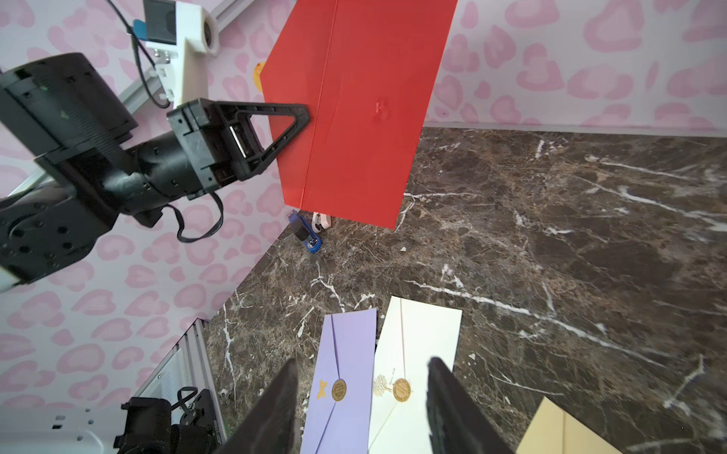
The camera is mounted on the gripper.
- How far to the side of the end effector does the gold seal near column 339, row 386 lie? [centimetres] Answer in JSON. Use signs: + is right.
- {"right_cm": -3.4}
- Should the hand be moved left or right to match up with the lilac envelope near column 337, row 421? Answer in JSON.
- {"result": "left"}
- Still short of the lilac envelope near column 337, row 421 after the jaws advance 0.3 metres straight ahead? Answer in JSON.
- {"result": false}
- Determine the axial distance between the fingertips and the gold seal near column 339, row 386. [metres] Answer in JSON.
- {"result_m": 0.176}
